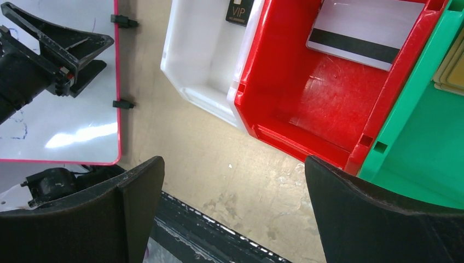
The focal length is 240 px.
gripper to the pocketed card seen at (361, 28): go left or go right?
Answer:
Should be right.
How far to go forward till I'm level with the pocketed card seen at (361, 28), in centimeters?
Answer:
The pocketed card seen at (361, 28) is 12.7 cm ahead.
